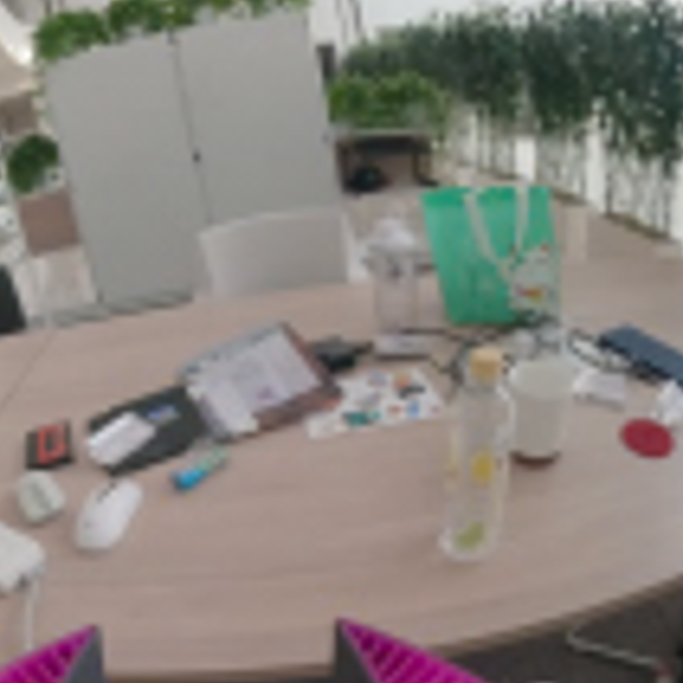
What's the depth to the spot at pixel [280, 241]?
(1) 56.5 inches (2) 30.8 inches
1
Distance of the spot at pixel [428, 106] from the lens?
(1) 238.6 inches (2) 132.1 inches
2
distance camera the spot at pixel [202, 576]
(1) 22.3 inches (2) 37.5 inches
1
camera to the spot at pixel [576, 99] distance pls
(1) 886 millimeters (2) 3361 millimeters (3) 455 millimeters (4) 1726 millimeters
2
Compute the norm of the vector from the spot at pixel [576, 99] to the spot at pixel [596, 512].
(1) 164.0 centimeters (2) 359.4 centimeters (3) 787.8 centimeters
2
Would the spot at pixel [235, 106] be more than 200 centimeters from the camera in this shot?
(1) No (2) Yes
2
